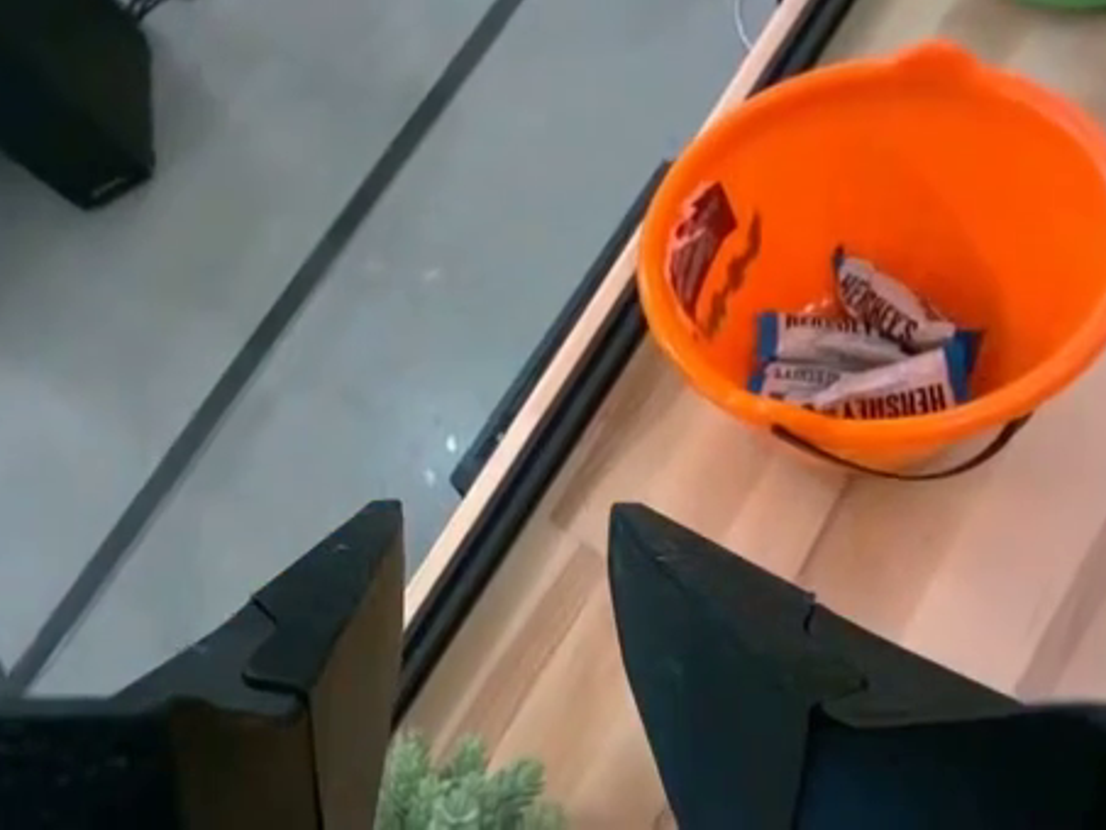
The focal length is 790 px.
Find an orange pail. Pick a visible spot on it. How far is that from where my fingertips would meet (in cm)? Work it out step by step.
Where the fingertips would meet: pixel (510, 536), depth ≈ 11.0 cm
Orange pail: pixel (894, 242), depth ≈ 38.2 cm
Ahead = object depth − fingertip depth = 38.2 − 11.0 = 27.2 cm
Right of the fingertips ≈ 21.3 cm
Down from the fingertips ≈ -9.5 cm
Total distance = √(ahead² + right² + down²) = √(27.2² + 21.3² + (-9.5)²) = 35.8 cm
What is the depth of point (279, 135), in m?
1.995
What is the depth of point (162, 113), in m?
2.249
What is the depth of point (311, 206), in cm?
185.1
